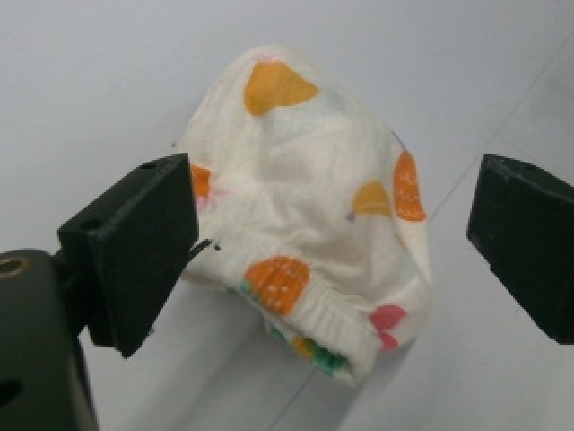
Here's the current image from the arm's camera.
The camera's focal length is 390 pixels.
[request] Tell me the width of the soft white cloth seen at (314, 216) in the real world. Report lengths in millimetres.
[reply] approximately 115 millimetres
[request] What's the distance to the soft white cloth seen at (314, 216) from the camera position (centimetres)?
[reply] approximately 12.0 centimetres
